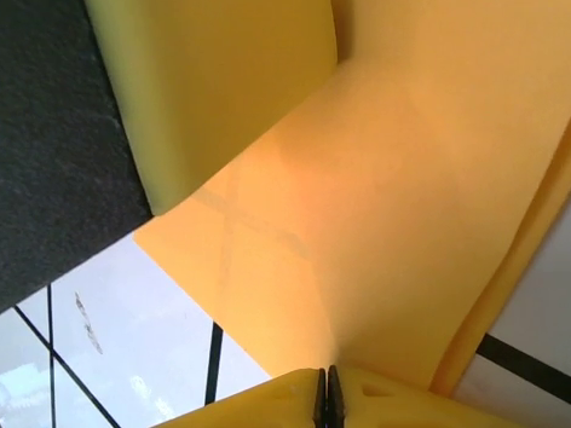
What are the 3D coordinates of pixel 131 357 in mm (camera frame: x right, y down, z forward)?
(-49, 46, 156)

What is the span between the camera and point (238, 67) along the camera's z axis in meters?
0.063

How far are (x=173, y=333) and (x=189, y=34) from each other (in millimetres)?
98

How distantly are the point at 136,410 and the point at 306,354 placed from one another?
88mm

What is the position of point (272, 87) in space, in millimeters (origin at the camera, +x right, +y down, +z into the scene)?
(-2, -18, 68)

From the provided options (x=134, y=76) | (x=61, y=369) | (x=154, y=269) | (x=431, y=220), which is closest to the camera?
(x=134, y=76)

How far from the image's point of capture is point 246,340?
11.4 centimetres

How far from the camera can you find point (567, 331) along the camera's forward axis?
0.063 metres

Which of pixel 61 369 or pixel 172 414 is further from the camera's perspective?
pixel 61 369

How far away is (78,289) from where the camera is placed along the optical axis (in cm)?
17.7

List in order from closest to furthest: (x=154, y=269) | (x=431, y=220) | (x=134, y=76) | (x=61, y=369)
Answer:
(x=134, y=76)
(x=431, y=220)
(x=154, y=269)
(x=61, y=369)

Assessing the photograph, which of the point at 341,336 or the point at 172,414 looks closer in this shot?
the point at 341,336

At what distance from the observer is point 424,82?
0.072 metres

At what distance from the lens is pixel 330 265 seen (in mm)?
91

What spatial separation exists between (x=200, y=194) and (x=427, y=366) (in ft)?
0.213

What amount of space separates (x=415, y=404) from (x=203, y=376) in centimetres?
7.2

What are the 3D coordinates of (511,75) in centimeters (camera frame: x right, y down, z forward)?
(3.1, -1.9, 6.3)

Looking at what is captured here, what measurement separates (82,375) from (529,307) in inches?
6.81

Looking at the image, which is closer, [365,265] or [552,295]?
[552,295]

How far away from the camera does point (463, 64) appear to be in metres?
0.067

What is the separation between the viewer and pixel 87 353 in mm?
181

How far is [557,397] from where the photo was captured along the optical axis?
6.6cm

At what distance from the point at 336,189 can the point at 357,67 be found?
0.022 meters
